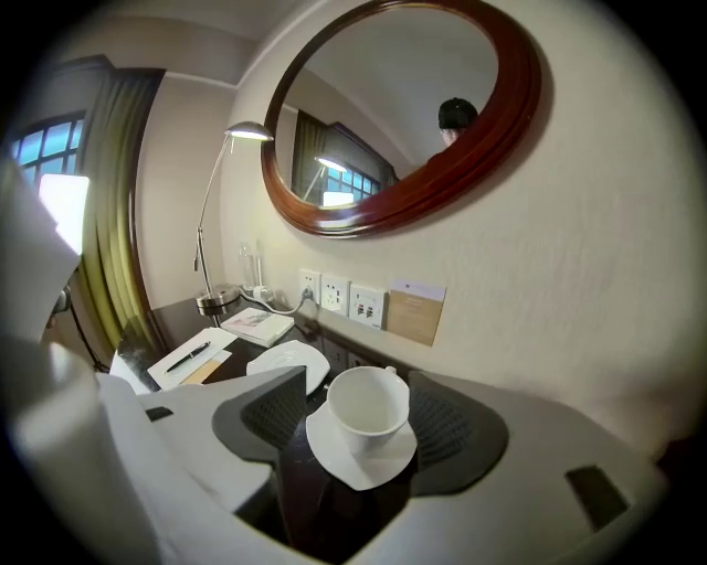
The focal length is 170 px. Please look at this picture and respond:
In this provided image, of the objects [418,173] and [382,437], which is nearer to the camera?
[382,437]

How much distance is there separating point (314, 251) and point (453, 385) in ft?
1.375

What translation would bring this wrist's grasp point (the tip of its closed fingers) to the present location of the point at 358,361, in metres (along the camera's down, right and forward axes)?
(0.106, 0.013, 0.227)

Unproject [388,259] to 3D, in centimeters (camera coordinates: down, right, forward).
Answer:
(-5.1, 6.2, 31.0)

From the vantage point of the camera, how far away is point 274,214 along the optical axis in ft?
1.691

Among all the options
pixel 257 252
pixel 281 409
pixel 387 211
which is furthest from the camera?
pixel 257 252

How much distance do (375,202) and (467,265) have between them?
0.619 feet

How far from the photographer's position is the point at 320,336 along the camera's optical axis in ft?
1.359

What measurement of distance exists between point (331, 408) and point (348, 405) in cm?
4.1

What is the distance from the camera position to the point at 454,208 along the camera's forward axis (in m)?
0.222

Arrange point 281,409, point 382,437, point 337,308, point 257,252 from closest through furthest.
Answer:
point 281,409
point 382,437
point 337,308
point 257,252

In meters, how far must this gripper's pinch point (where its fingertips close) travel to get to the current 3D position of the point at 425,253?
0.231

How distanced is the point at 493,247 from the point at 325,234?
1.055ft

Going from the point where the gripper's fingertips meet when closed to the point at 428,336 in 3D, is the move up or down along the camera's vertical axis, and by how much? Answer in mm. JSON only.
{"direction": "down", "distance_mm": 41}

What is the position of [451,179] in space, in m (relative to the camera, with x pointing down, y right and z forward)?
(-0.153, 0.136, 0.194)

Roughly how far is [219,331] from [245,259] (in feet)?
1.198

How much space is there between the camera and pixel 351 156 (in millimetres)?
290

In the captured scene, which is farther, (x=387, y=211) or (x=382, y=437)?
(x=387, y=211)

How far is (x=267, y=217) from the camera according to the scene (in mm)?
548

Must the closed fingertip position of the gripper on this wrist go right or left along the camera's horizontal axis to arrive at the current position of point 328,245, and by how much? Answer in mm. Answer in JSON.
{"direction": "left", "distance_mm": 58}

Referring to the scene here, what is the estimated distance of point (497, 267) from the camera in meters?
0.203

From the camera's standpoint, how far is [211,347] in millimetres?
307

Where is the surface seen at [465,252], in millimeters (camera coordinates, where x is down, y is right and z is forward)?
(-53, 171, 228)

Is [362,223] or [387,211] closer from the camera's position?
[387,211]

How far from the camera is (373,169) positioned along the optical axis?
26.9 cm

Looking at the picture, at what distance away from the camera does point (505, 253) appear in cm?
19.2

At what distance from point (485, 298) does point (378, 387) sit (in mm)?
209
